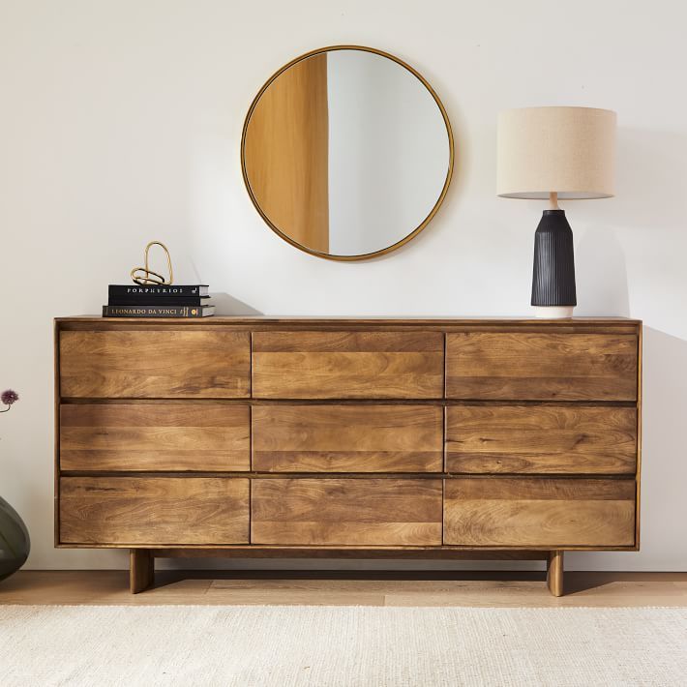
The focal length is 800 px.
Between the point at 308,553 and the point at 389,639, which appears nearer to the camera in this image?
the point at 389,639

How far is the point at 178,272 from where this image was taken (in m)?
2.76

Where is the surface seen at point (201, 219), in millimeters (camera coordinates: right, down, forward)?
(-491, -430, 2752)

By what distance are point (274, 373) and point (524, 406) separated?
2.51 feet

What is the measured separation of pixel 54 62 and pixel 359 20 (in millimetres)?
1044

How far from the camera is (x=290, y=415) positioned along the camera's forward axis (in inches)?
95.1

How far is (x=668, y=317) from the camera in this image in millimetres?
2738

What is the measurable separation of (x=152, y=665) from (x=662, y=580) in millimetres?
1714

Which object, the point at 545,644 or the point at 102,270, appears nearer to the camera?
the point at 545,644

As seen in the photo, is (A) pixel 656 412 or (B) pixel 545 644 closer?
(B) pixel 545 644

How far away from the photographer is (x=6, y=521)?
2.55 metres

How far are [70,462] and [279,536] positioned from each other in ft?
2.23

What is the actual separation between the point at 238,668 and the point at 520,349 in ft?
3.93

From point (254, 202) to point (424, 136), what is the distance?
2.03ft

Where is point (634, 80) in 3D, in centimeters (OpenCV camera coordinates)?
(98, -89, 269)

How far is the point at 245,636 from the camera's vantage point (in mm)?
2232

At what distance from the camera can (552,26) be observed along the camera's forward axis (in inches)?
105

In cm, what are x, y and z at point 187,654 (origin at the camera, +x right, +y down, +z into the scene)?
(-42, 83, 212)

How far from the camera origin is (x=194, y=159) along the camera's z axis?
2.74 m

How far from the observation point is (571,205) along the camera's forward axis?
273cm

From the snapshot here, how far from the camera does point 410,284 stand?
2760 millimetres
